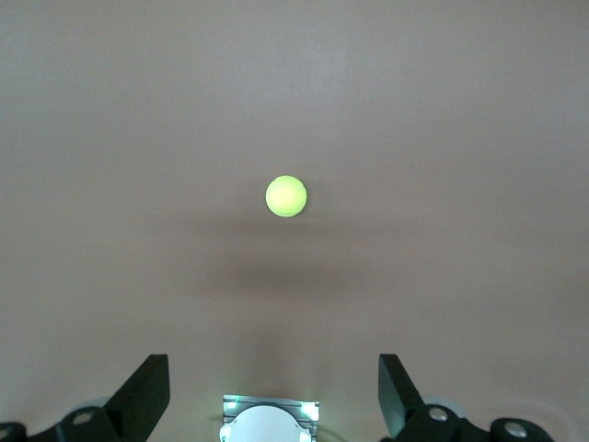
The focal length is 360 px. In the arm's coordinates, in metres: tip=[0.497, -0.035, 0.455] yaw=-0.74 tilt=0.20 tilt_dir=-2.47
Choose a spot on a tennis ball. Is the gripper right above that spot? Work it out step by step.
Tennis ball: pixel (287, 192)
Spot straight below the gripper: (298, 190)
Gap right in the picture ≈ -0.017 m
Gap up in the picture ≈ -0.002 m
Picture right, in the arm's axes = (cos(yaw), sin(yaw)) = (cos(-0.74), sin(-0.74)) = (0.738, -0.674)
Picture up, in the arm's axes = (-sin(yaw), cos(yaw)) = (0.674, 0.738)
Move = gap right · picture right + gap up · picture up = -0.017 · (0.738, -0.674) + (-0.002) · (0.674, 0.738) = (-0.014, 0.010) m
Goal = tip + move = (0.497, -0.035) + (-0.014, 0.010) = (0.483, -0.025) m
Length of the move = √((-0.014)² + 0.010²) = 0.017 m
Lined up (within 0.02 m)? 0.017 < 0.02, so yes
